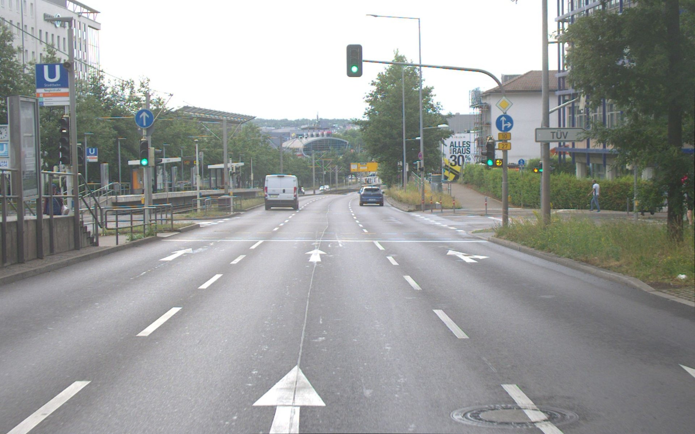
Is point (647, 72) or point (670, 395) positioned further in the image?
point (647, 72)

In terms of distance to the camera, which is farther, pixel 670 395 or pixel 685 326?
pixel 685 326

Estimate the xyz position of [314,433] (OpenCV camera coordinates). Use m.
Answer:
(-0.19, 1.36, 7.69)

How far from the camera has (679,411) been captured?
27.7 ft

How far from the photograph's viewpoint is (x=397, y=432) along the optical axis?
775cm

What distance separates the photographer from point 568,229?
1126 inches

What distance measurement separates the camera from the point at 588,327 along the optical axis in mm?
13390

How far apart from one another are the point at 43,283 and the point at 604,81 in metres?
9.95

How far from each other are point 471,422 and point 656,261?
523 inches

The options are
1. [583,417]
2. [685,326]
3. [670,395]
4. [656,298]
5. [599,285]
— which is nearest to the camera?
[583,417]

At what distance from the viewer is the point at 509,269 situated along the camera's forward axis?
2247 centimetres

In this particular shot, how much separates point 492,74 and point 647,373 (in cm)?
3097

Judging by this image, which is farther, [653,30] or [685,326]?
[653,30]

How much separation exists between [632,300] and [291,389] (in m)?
8.58

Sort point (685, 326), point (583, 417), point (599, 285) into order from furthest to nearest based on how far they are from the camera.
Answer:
1. point (599, 285)
2. point (685, 326)
3. point (583, 417)

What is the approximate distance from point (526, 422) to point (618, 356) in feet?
11.2

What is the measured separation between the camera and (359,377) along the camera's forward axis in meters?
10.00

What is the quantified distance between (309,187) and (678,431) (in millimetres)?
70010

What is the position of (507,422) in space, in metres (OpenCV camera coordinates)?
(1.06, 1.36, 8.07)

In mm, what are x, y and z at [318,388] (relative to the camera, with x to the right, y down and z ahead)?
(-201, 1318, 9315)

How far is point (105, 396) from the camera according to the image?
8810mm

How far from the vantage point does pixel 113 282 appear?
18856 mm

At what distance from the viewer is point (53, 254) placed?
2353 cm
